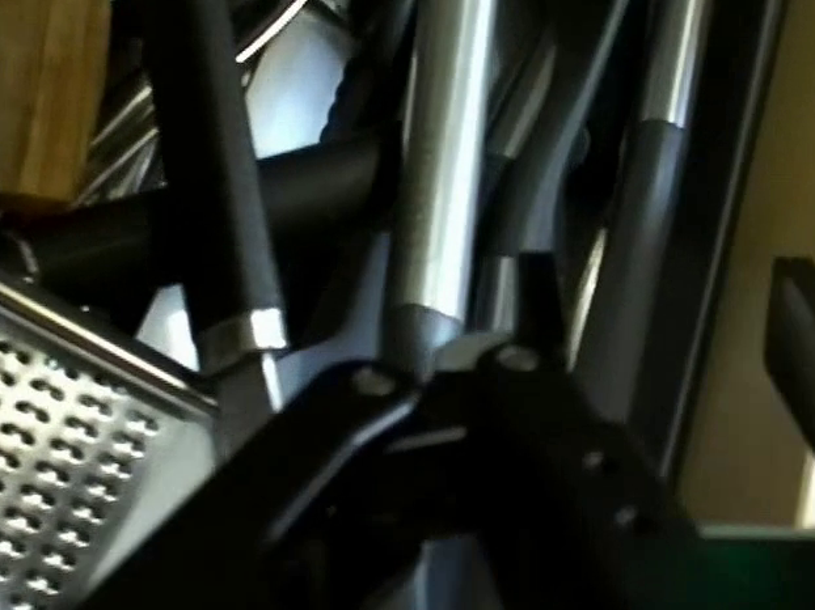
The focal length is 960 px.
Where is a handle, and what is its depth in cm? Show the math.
Position in the image: (223, 262)
Opposite edges: (146, 67), (235, 51)
Apparent span = √((235 - 146)² + (67 - 51)²) = 90 px
Real span ≈ 1.8 cm
Distance from the camera = focal length × real span / apparent span = 960 × 1.8 / 90 = 19.2 cm
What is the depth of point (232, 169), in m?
0.182
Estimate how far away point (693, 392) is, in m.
0.280
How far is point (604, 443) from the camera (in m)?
0.101
